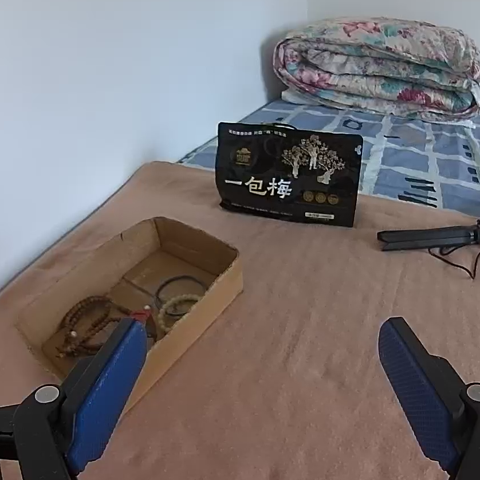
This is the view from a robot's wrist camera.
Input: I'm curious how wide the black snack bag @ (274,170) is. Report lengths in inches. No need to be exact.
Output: roughly 6 in
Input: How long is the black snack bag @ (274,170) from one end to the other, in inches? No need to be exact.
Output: roughly 9 in
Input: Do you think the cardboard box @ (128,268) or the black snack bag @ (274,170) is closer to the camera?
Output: the cardboard box
